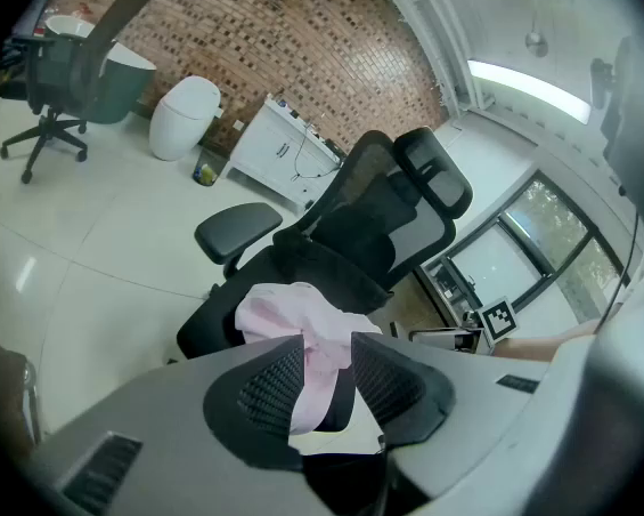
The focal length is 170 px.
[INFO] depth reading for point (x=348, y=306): 24.9 inches
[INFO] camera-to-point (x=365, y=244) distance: 23.3 inches
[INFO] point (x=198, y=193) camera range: 42.4 inches
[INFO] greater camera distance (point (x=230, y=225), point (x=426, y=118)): point (x=426, y=118)
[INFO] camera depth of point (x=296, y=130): 47.1 inches
